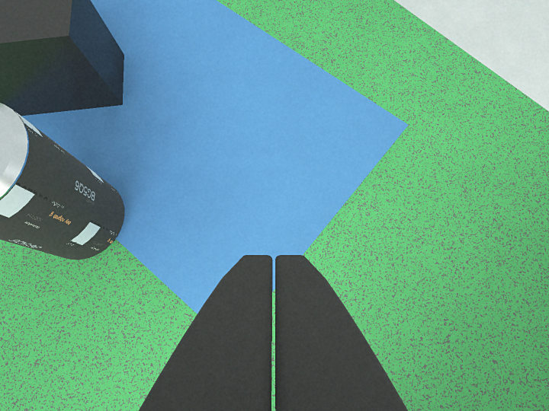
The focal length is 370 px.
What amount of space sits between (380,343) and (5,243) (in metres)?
0.297

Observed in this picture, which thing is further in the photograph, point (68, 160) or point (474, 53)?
point (474, 53)

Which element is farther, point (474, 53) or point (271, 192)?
point (474, 53)

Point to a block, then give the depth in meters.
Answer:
(57, 57), 0.267 meters

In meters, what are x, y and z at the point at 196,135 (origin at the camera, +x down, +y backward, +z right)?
(-0.060, -0.316, -0.066)

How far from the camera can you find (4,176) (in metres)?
0.177

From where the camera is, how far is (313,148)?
0.308 meters

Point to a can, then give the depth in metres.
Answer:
[52, 195], 0.207 metres

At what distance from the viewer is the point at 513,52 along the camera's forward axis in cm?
115.0

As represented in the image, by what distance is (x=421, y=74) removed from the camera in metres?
0.326

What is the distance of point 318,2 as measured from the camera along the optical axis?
1.165ft

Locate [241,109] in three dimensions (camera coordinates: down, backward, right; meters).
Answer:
(-0.083, -0.322, -0.029)

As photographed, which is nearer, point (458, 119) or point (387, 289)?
point (387, 289)

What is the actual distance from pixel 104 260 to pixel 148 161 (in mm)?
86

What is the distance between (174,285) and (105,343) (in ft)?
0.207

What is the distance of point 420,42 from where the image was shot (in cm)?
33.7

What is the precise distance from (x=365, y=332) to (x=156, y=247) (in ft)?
0.550

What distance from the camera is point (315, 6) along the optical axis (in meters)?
0.354

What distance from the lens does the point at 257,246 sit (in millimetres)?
285
